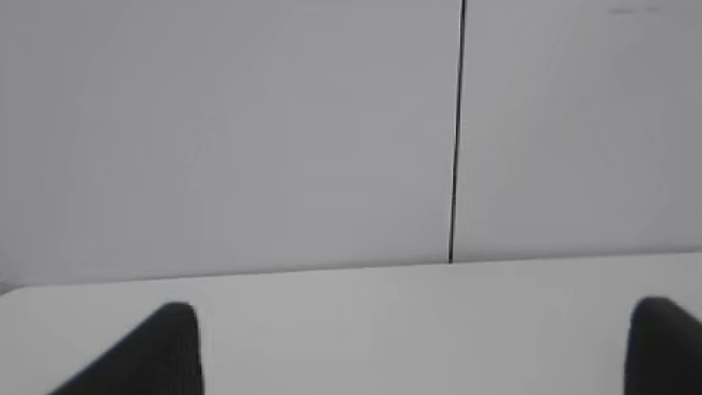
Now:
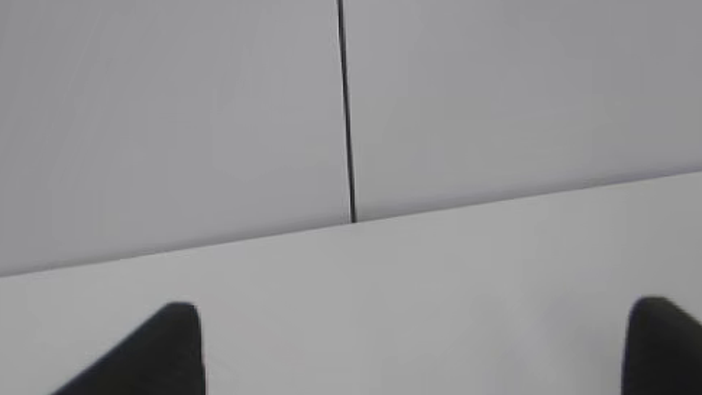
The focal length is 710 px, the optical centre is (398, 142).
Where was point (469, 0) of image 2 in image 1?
[555, 100]
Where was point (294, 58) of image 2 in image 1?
[418, 134]
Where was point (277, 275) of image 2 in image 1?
[394, 297]
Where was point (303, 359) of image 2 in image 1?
[415, 360]
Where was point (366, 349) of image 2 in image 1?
[462, 358]
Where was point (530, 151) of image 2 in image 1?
[596, 218]
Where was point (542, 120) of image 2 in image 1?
[607, 194]
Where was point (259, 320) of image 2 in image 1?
[383, 329]
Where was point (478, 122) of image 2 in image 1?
[555, 192]
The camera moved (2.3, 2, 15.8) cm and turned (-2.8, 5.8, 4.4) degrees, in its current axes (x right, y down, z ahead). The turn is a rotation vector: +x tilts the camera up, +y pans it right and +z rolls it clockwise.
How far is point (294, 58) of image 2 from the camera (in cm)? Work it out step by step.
In image 1: (418, 134)
Lens distortion: small
Corrected for the turn = (418, 134) rotated by (2.8, -5.8, -4.4) degrees = (344, 100)
Parallax in x = 344 - 294 = 50 px
Pixels from centre = 344 - 398 = -54 px
Depth = (focal length * move right - pixels from centre * move ahead) / parallax = (710 * 2.3 - (-54) * 15.8) / 50 = (1633 - (-853.2)) / 50 = 2486.2 / 50 = 49.7 cm
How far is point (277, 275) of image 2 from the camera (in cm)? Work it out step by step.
In image 1: (394, 297)
Lens distortion: small
Corrected for the turn = (394, 297) rotated by (2.8, -5.8, -4.4) degrees = (333, 264)
Parallax in x = 333 - 277 = 56 px
Pixels from centre = 333 - 398 = -65 px
Depth = (focal length * move right - pixels from centre * move ahead) / parallax = (710 * 2.3 - (-65) * 15.8) / 56 = (1633 - (-1027)) / 56 = 2660 / 56 = 47.5 cm
